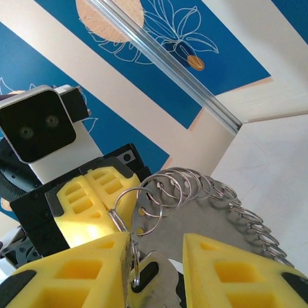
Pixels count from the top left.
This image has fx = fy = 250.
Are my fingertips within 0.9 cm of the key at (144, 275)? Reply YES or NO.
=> NO.
